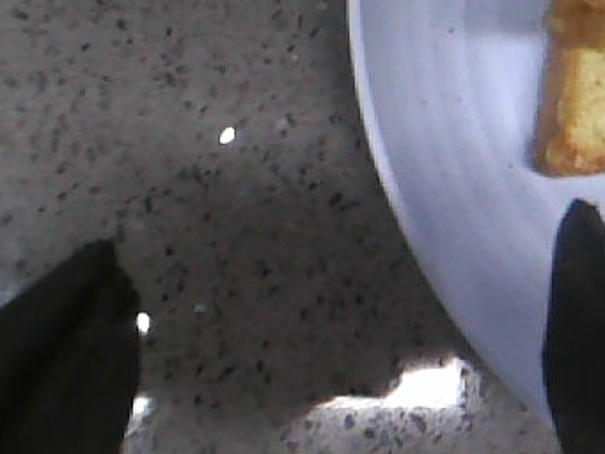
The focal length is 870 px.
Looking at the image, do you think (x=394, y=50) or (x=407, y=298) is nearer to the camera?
(x=394, y=50)

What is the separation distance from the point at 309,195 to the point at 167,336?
0.145ft

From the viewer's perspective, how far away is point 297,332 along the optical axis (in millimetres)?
204

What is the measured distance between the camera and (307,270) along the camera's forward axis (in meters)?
0.20

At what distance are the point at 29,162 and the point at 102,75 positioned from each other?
25 mm

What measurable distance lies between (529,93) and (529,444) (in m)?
0.08

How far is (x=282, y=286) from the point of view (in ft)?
0.67

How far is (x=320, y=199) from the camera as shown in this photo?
0.20 metres

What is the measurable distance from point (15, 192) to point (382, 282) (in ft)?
0.28

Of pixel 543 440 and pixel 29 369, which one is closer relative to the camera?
pixel 29 369

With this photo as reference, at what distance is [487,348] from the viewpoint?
179 millimetres

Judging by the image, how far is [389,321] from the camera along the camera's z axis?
0.20 m

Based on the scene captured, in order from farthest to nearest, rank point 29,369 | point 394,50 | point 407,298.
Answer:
point 407,298 > point 394,50 > point 29,369

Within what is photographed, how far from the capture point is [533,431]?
0.21 metres

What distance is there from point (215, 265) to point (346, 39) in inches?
2.40

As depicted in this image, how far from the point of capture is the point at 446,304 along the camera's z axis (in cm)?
17.3

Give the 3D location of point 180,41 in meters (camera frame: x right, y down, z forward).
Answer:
(-0.029, -0.043, 0.201)

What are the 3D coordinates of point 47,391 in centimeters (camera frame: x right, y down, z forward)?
(-2.5, 1.6, 9.1)

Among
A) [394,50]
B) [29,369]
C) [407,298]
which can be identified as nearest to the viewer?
[29,369]

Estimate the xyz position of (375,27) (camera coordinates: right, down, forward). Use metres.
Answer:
(0.015, -0.041, 0.177)

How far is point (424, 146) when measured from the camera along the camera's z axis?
18.9cm

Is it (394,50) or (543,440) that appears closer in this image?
(394,50)

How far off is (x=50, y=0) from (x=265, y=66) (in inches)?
2.01
